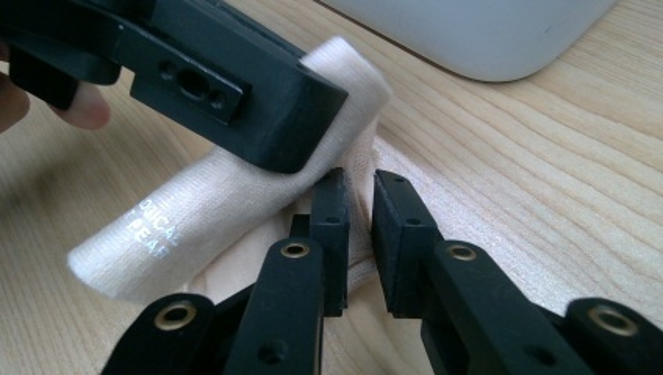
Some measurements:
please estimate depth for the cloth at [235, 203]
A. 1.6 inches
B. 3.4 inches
B
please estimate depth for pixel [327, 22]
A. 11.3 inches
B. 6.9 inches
B
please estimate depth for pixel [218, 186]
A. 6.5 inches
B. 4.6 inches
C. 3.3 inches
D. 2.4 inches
C
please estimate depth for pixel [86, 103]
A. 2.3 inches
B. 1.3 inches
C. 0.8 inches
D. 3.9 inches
D
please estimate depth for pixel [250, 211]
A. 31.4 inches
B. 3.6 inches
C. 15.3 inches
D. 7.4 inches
B
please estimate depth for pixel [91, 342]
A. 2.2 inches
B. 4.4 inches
B
